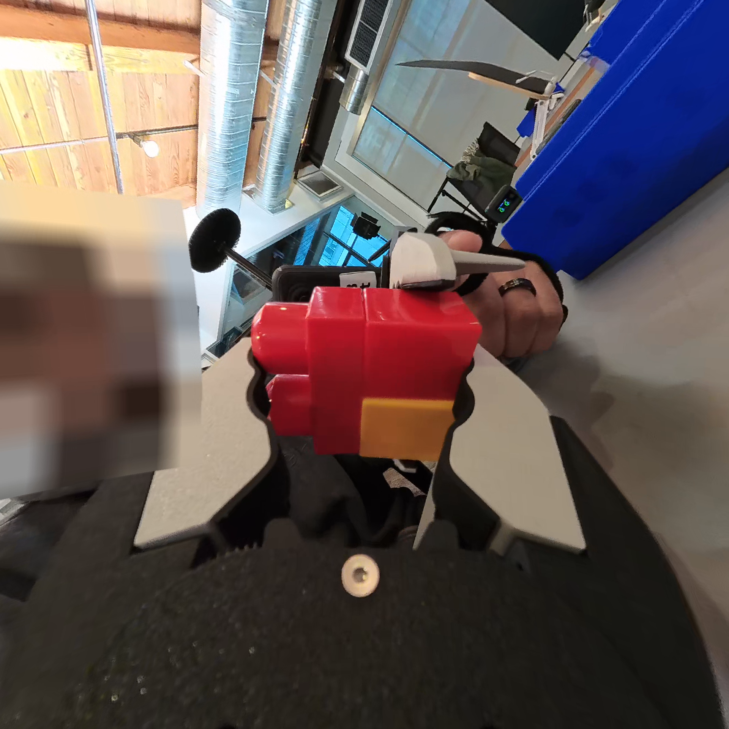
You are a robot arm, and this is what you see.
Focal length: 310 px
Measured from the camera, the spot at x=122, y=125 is 250.1 centimeters away.
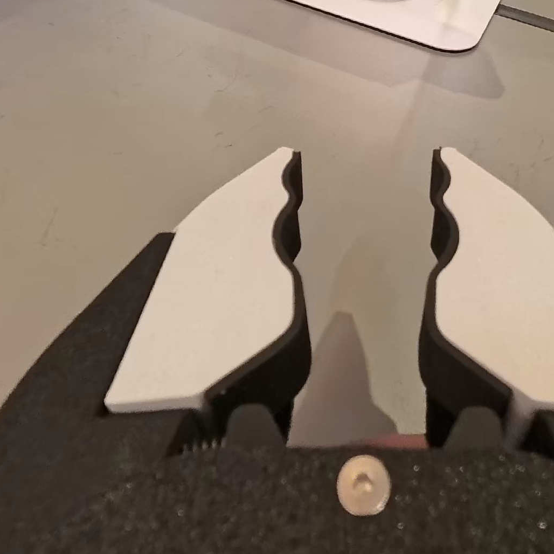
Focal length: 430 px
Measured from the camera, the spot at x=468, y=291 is 7.6 centimeters away.
